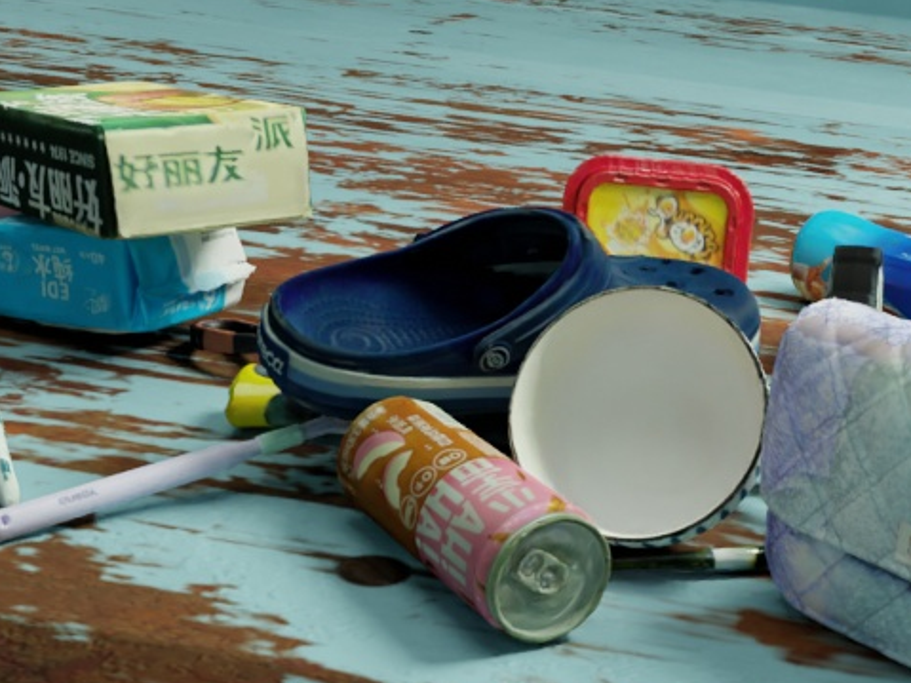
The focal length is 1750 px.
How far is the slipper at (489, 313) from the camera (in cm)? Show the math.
Edges: (282, 393), (728, 272)
True span across the view ~ 22.3 cm
Span in pixels = sqrt((728 - 282)**2 + (393 - 272)**2) = 462 px
Distance = focal length * true span / span in pixels = 1750 * 22.3 / 462 = 84.5 cm
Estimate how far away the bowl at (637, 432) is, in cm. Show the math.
Edges: (637, 286), (637, 547)
True span across the view ~ 11.8 cm
Span in pixels = 547 - 286 = 261 px
Distance = focal length * true span / span in pixels = 1750 * 11.8 / 261 = 79.1 cm
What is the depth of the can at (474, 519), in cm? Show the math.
Edges: (358, 414), (585, 619)
True span across the view ~ 12.9 cm
Span in pixels = sqrt((585 - 358)**2 + (619 - 414)**2) = 306 px
Distance = focal length * true span / span in pixels = 1750 * 12.9 / 306 = 73.8 cm
